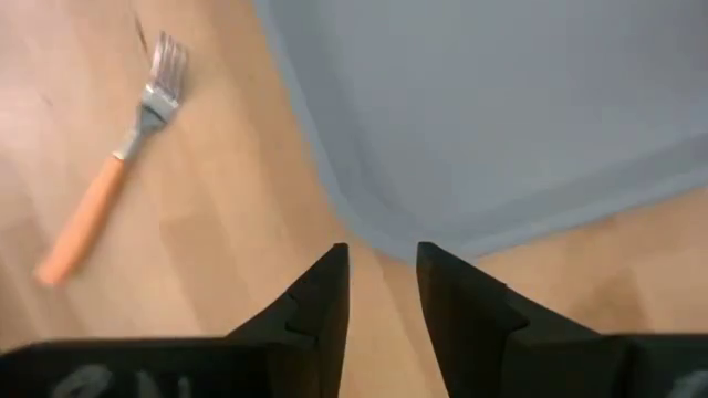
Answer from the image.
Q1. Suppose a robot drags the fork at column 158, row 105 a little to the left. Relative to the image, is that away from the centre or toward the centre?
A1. Away from the centre.

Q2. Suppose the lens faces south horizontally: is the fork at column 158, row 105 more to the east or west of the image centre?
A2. East.

